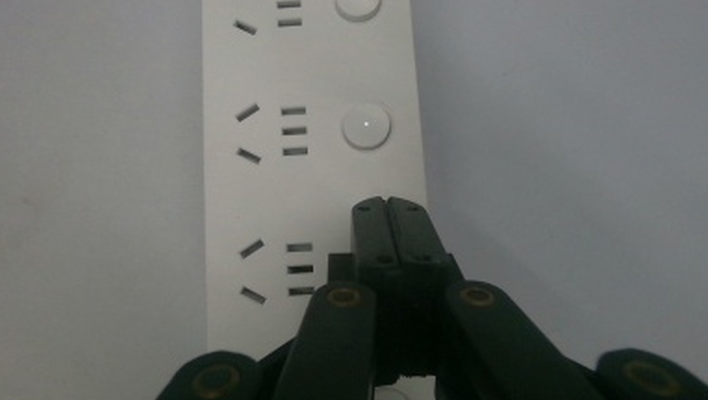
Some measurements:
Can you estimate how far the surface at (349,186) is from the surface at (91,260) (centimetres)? 10.4 cm
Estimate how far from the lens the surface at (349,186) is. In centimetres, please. 12.0 cm
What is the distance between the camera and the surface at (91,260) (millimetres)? 147 mm
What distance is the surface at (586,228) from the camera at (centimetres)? 15.3 cm
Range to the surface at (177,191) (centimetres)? 15.1 cm
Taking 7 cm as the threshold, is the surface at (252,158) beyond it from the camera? yes
